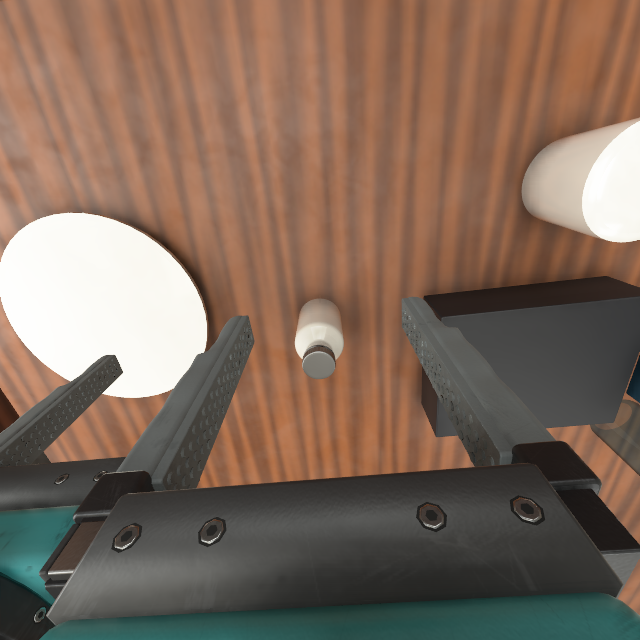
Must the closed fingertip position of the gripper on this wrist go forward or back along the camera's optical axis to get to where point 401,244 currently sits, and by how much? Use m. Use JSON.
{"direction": "forward", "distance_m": 0.212}

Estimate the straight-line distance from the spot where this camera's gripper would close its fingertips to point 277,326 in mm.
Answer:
267

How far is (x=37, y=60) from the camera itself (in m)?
0.31

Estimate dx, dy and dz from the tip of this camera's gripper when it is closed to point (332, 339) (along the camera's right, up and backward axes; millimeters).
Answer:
(10, -21, -169)

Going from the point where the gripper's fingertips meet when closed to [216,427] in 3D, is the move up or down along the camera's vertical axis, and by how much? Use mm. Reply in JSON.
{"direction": "down", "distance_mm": 38}

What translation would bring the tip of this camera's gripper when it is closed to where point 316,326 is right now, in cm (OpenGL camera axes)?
(-0.7, -0.7, -17.0)

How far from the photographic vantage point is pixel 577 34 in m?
0.29

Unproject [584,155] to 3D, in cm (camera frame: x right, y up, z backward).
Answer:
(22.5, 14.0, -26.4)

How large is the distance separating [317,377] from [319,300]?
0.12 metres

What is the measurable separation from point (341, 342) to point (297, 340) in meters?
0.05

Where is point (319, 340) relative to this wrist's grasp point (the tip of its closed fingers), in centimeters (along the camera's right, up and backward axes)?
(-0.4, -2.1, -16.3)

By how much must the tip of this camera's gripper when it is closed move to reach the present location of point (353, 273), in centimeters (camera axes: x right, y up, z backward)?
(4.0, 6.0, -22.8)

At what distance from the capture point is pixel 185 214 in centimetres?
36.7

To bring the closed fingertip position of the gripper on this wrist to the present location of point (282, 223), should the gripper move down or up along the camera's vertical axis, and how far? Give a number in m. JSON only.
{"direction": "up", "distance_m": 0.115}

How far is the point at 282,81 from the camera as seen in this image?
1.025ft

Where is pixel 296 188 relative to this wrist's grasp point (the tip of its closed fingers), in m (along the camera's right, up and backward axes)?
(-0.030, 0.150, -0.186)

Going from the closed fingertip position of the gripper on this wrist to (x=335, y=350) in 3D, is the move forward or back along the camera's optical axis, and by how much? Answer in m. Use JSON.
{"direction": "forward", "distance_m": 0.173}

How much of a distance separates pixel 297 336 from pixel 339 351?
0.05 m

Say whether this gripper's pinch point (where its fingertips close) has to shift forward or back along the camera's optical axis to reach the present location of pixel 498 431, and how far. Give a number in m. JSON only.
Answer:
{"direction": "back", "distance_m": 0.090}

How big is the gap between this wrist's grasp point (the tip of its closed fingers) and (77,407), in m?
0.17
